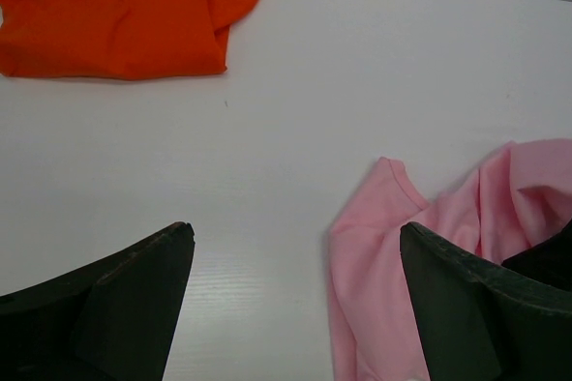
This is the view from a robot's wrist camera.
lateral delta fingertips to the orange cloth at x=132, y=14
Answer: About 7.6 inches left.
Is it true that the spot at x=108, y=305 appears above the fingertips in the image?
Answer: No.
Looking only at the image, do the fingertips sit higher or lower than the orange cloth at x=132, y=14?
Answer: The fingertips are lower in the image.
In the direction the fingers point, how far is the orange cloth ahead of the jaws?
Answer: Looks like 13.0 inches.
